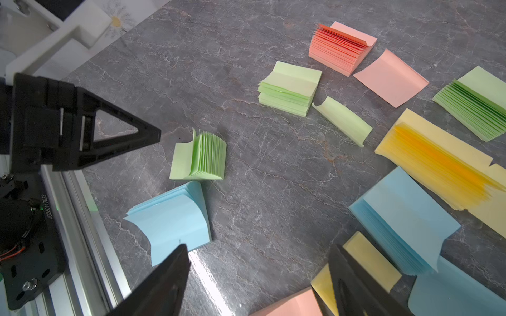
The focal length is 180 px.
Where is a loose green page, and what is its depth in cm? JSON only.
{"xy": [342, 120], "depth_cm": 26.1}
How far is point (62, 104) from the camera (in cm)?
14.8
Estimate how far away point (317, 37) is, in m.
0.28
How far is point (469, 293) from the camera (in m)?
0.17
